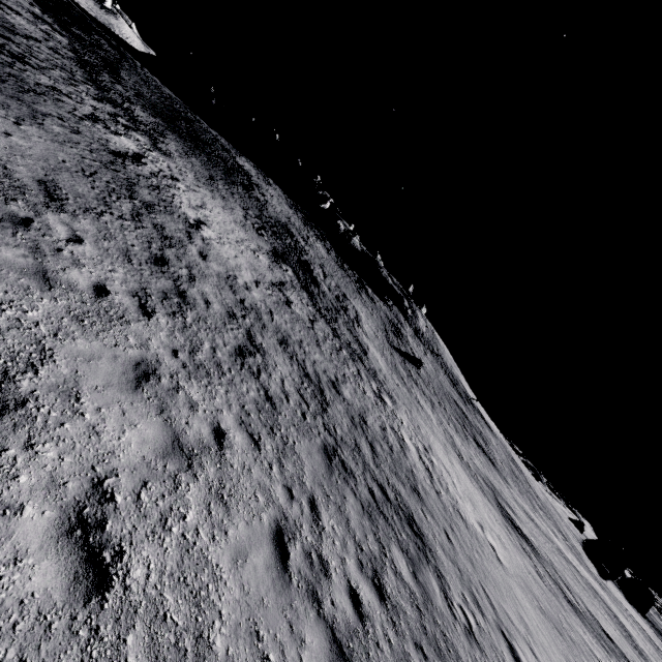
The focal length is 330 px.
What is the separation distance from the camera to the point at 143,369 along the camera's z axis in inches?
254

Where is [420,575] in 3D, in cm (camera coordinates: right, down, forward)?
(242, 661, 895)

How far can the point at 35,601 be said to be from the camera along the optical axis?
3033mm

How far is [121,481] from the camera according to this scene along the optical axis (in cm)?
448

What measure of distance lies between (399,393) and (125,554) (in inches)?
969

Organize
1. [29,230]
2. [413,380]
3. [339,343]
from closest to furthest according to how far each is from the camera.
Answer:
[29,230], [339,343], [413,380]

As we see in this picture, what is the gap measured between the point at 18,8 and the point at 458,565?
38.7 metres

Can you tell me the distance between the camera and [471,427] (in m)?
45.1

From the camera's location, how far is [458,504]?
1759cm

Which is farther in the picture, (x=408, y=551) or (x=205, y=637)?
(x=408, y=551)

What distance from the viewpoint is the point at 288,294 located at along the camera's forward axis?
70.7 ft

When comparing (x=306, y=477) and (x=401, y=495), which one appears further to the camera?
(x=401, y=495)

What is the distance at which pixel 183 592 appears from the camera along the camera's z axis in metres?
4.06

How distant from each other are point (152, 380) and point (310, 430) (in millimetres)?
5209

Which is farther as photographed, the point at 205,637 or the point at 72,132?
the point at 72,132

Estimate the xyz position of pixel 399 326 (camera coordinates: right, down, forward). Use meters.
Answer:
(11.16, -0.76, 53.72)

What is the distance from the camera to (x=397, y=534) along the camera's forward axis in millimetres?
9688

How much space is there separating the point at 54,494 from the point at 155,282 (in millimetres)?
6893

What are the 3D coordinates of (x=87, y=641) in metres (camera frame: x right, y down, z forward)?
(-2.28, 2.91, 3.10)

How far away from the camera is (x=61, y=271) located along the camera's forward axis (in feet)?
22.1

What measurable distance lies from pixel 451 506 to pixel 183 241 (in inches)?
690

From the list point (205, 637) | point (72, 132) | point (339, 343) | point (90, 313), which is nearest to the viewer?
point (205, 637)

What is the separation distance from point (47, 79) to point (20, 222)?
1419 centimetres
